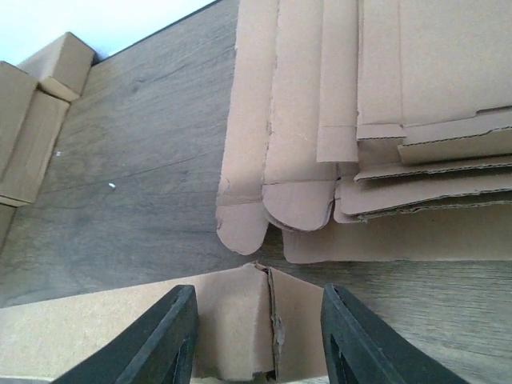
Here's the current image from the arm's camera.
How far the fingers are from the paper box at (258, 312)?
0.5 cm.
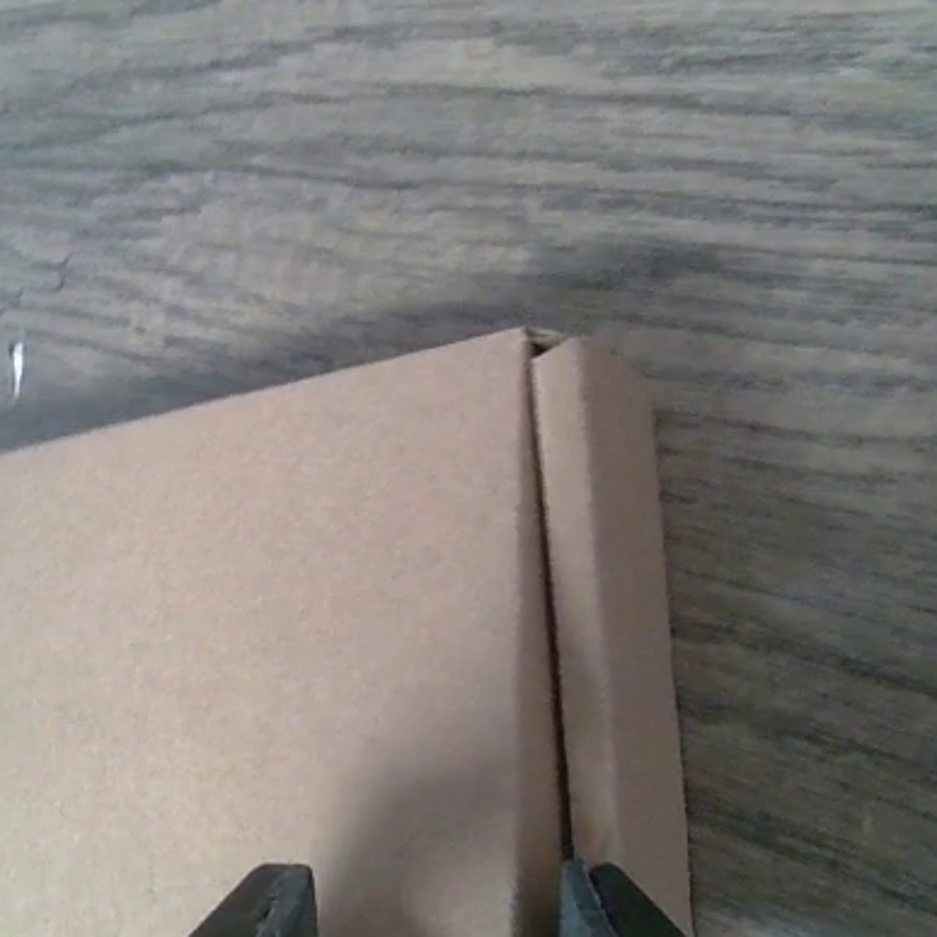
How far the fingers are from the box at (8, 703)?
1: 4.7 cm
2: 13.0 cm
3: 9.3 cm
4: 6.6 cm
3
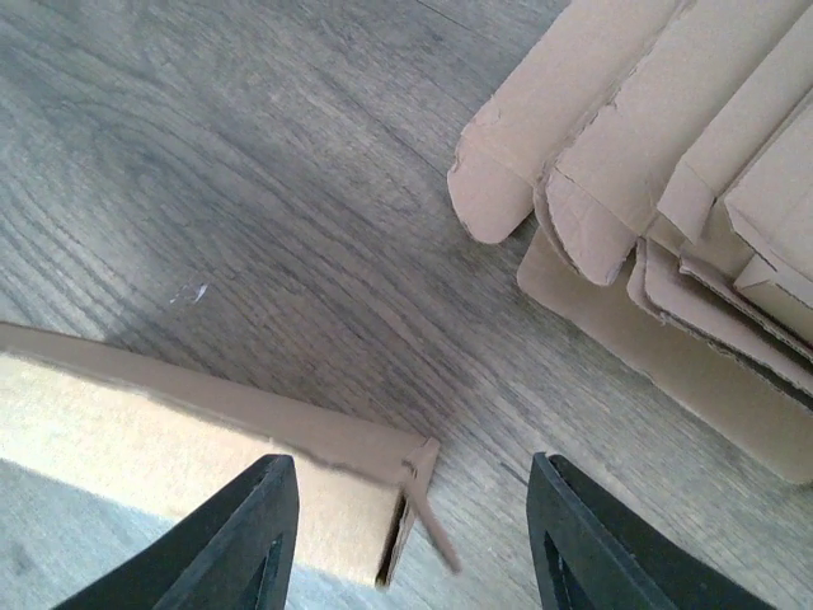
How far the fingers are from the paper box at (145, 432)?
1: 4.9 cm
2: 15.4 cm
3: 2.8 cm
4: 8.7 cm
4
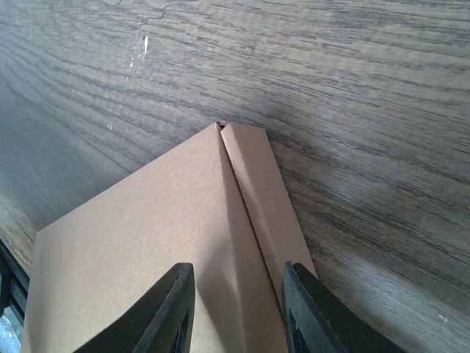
How far the fingers are from the paper box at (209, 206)?
1: 12.8 cm
2: 3.1 cm
3: 6.3 cm
4: 26.2 cm
2
